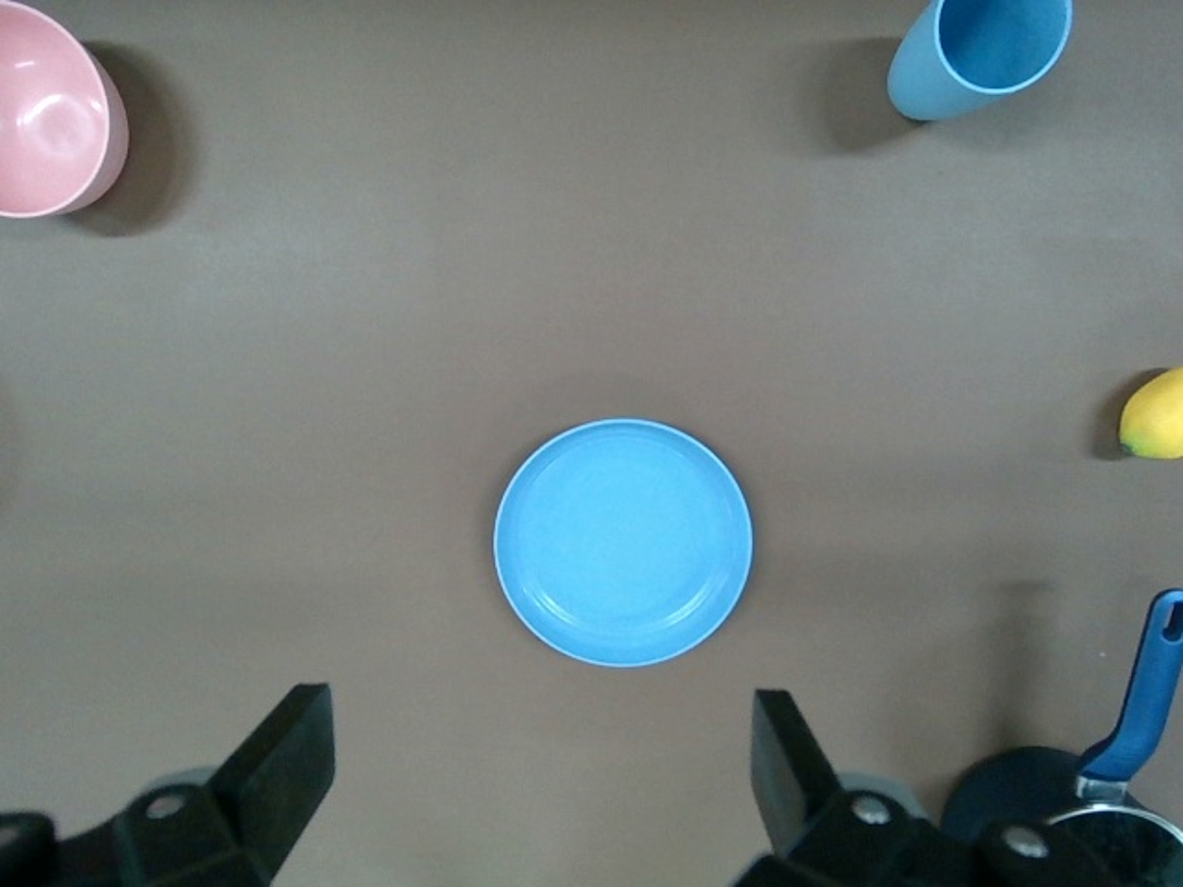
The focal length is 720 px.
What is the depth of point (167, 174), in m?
0.529
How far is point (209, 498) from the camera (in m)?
0.571
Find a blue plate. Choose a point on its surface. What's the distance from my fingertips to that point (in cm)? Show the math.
Where the fingertips would meet: pixel (549, 706), depth ≈ 16.4 cm
Blue plate: pixel (621, 536), depth ≈ 56.6 cm
Forward = object depth − fingertip depth = 56.6 − 16.4 = 40.2 cm
Right of the fingertips ≈ 3.1 cm
Down from the fingertips ≈ 1.2 cm
Distance = √(forward² + right² + down²) = √(40.2² + 3.1² + 1.2²) = 40.3 cm
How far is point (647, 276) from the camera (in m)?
0.536
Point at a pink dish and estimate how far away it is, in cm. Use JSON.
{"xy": [63, 119], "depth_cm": 51.7}
